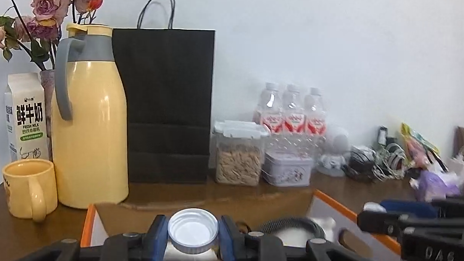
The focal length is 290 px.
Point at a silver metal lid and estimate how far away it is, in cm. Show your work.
Location: (193, 235)
Opposite edges: (193, 208), (193, 254)
Size in pixels = 254 − 208 = 46 px
Actual size ≈ 2.3 cm
Depth = focal length × actual size ÷ size in pixels = 290 × 2.3 ÷ 46 = 14.5 cm
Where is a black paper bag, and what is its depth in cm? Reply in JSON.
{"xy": [169, 107], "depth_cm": 58.3}
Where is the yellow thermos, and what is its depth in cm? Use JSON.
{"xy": [89, 126], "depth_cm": 43.4}
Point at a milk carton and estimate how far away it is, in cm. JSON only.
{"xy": [24, 115], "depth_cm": 48.7}
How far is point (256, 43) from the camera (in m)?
0.667
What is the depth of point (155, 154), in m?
0.598
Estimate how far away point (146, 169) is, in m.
0.601
